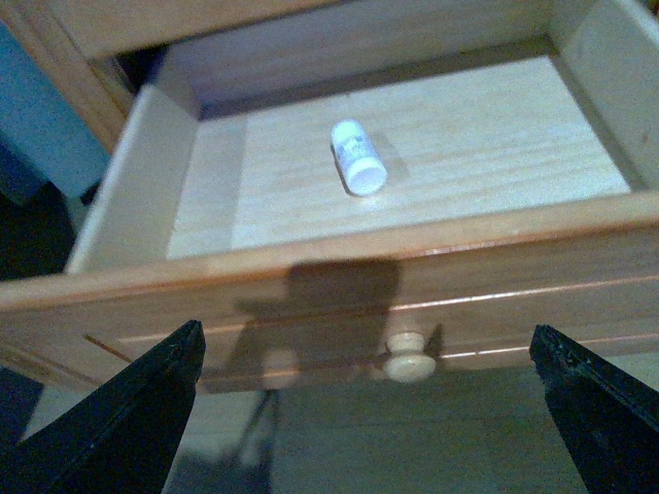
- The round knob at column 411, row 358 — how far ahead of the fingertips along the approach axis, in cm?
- Roughly 6.2 cm ahead of the tips.
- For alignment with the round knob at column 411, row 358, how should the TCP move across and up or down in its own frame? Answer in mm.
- It's 29 mm to the right and 67 mm down.
